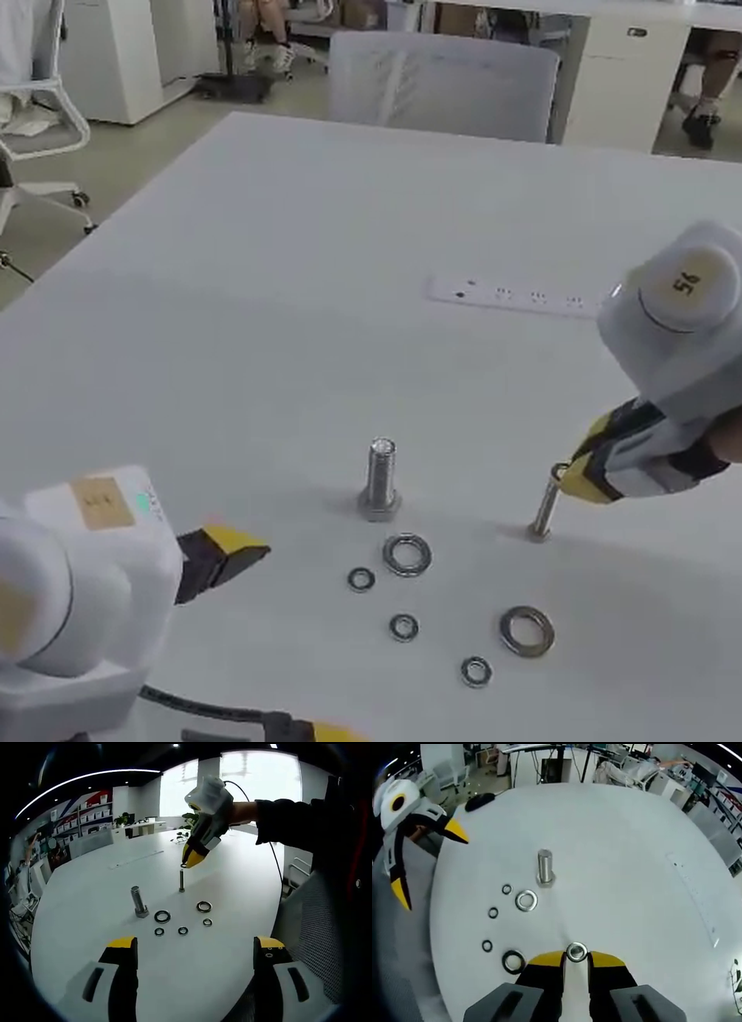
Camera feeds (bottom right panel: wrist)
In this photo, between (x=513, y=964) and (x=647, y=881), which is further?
(x=647, y=881)

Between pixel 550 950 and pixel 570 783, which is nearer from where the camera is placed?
pixel 550 950

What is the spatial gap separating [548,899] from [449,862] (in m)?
0.246

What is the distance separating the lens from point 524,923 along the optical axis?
20.4cm

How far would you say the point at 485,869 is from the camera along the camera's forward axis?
25.1 cm

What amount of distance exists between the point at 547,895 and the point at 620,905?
0.402ft

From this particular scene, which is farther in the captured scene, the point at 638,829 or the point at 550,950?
the point at 638,829

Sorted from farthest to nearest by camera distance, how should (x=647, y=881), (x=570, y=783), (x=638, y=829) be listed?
1. (x=570, y=783)
2. (x=638, y=829)
3. (x=647, y=881)

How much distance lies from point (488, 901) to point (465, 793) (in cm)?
310.2

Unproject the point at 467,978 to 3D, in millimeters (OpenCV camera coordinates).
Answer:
(-141, 140, 151)

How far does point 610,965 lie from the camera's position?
83mm

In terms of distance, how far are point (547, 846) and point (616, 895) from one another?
0.532 ft

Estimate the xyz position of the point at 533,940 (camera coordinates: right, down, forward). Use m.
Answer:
(-0.034, 0.081, 0.191)

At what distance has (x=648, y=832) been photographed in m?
0.349

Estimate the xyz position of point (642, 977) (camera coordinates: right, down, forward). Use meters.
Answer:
(0.131, 0.147, 0.159)

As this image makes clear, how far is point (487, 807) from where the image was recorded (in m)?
0.369

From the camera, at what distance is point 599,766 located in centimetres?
152.6

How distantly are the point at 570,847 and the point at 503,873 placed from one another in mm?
141

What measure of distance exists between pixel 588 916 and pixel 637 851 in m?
0.206

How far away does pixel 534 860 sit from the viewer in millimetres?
264

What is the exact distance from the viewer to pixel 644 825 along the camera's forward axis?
1.201 ft

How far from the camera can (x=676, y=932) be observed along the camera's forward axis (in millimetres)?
197

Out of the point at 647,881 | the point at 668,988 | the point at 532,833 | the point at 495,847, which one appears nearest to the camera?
the point at 668,988
